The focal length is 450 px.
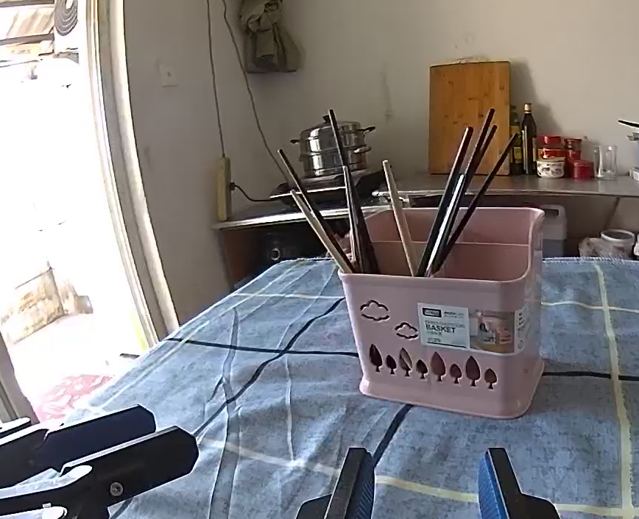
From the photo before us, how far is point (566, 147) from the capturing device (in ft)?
4.610

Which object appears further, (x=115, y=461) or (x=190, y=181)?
(x=190, y=181)

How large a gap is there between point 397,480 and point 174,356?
0.350 metres

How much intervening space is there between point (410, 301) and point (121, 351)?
2.254m

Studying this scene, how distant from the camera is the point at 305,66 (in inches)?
73.01

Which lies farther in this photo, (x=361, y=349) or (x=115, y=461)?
(x=361, y=349)

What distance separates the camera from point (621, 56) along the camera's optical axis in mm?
1246

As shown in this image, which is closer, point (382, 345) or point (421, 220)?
point (382, 345)

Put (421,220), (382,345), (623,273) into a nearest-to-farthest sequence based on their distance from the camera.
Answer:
(382,345)
(421,220)
(623,273)

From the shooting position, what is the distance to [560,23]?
4.355ft

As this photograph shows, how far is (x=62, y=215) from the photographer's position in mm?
3100

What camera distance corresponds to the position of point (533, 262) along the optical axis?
0.291 metres

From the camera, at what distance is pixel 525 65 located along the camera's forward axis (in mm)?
1442

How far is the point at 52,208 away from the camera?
3123 mm

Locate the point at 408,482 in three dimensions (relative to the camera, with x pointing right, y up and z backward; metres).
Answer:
(0.052, -0.139, -0.255)

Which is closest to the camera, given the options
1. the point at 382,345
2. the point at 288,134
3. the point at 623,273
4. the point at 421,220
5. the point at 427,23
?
the point at 382,345

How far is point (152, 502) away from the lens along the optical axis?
0.925 ft

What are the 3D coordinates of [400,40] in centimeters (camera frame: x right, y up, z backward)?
(27.0, 88.7, -164.1)

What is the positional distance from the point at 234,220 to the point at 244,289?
0.955 metres

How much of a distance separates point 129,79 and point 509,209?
1.401 metres

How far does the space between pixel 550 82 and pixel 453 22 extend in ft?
1.426

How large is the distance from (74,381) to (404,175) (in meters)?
2.066

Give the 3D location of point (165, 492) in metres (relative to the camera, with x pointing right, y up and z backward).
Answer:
(-0.122, -0.161, -0.289)
